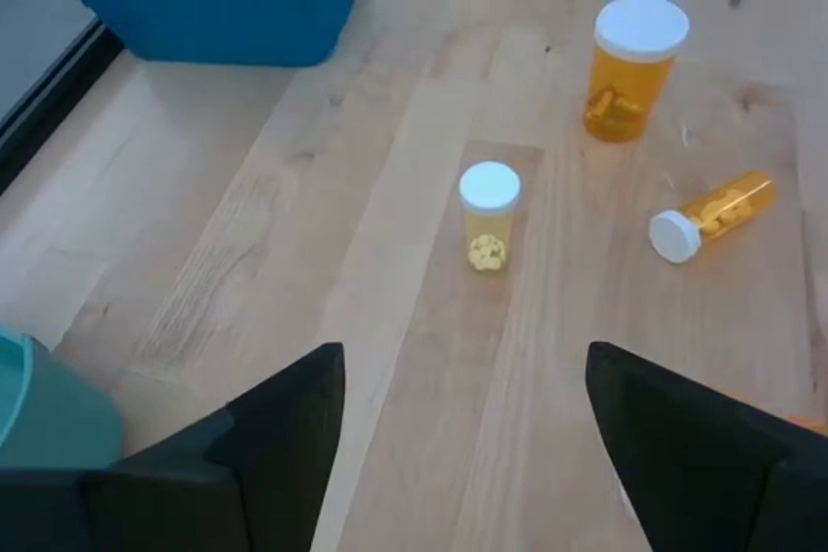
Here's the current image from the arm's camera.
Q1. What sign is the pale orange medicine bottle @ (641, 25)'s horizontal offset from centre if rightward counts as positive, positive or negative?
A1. positive

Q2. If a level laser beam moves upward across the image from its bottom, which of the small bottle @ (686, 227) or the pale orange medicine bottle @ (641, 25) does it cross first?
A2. the small bottle

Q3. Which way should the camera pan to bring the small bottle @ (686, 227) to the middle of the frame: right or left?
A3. right

